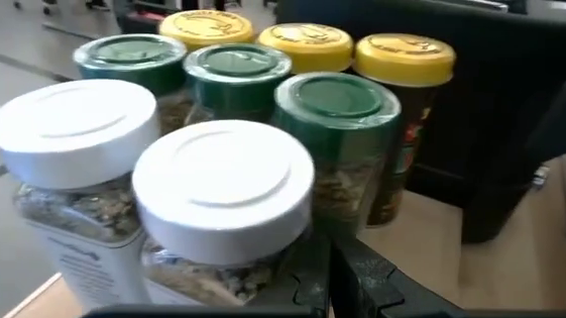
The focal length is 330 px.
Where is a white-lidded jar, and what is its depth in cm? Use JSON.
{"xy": [223, 176], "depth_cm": 8.3}
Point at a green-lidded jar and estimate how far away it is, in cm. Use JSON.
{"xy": [137, 59], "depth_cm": 12.5}
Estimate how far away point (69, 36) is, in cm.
287.1
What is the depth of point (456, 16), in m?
0.181
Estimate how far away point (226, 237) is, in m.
0.074
